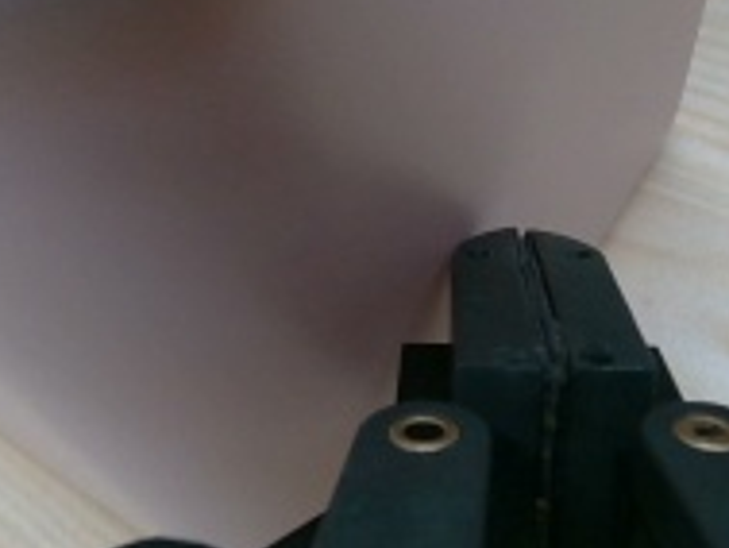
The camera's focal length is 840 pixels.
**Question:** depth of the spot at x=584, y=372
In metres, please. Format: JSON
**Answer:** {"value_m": 0.074}

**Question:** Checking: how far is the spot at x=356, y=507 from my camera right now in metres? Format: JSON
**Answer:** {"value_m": 0.063}

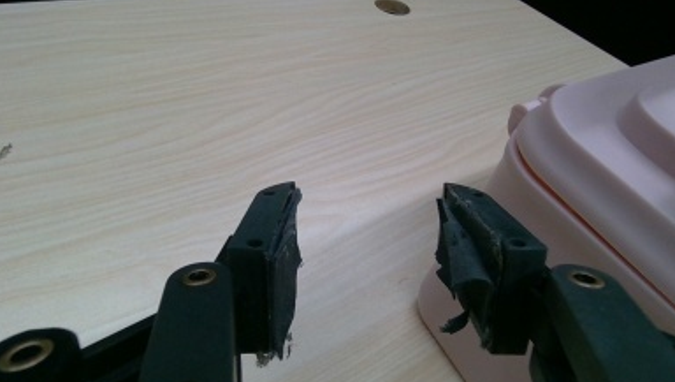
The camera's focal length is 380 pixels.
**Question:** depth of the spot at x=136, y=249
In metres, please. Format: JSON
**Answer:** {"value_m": 0.225}

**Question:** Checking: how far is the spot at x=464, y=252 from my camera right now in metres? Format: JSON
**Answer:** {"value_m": 0.086}

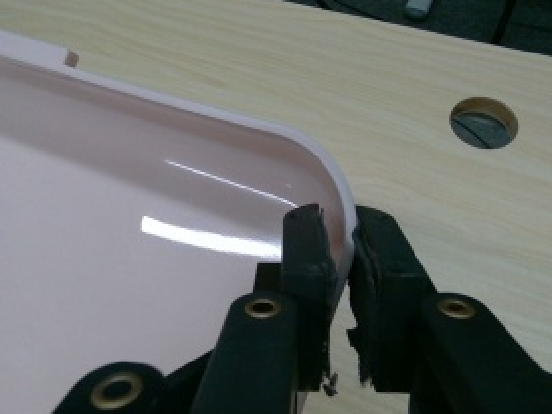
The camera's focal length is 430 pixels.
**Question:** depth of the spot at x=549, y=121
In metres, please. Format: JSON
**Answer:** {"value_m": 0.311}

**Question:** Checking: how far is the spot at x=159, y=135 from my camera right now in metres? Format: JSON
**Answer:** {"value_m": 0.171}

